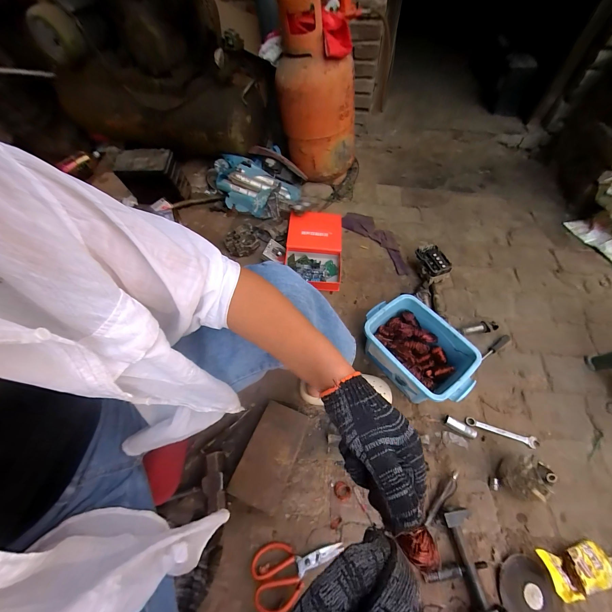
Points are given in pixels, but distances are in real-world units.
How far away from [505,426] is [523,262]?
24.31 inches

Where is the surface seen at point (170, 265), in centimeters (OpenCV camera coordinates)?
(-13.7, -4.1, 27.3)

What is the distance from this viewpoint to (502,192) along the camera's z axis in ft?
3.800

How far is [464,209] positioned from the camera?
1.134 meters

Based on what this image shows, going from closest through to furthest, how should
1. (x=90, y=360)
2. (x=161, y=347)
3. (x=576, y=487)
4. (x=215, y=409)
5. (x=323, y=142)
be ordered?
(x=90, y=360) → (x=161, y=347) → (x=215, y=409) → (x=576, y=487) → (x=323, y=142)

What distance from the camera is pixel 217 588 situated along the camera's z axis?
56.8cm

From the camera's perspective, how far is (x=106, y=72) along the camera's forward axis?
43.07 inches

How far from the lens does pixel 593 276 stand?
93.7 cm

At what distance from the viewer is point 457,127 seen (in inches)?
48.39

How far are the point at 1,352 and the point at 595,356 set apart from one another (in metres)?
1.204

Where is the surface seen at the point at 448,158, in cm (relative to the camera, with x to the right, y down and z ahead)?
(72.6, -75.3, 137.1)

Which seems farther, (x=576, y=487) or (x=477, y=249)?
(x=477, y=249)

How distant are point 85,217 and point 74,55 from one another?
4.911 feet

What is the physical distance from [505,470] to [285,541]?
53.7 cm

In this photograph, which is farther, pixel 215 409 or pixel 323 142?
pixel 323 142

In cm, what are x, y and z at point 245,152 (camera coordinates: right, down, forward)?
(-26.1, -66.1, 116.1)

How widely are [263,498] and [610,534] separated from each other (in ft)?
2.493

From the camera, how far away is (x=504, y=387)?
76.3cm

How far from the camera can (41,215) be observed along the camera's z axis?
0.578 feet

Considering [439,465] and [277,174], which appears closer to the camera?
[439,465]

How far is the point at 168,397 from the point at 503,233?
50.13 inches

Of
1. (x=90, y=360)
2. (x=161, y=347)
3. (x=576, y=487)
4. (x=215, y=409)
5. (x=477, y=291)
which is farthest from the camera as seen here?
(x=477, y=291)

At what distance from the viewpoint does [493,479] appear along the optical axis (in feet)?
2.108
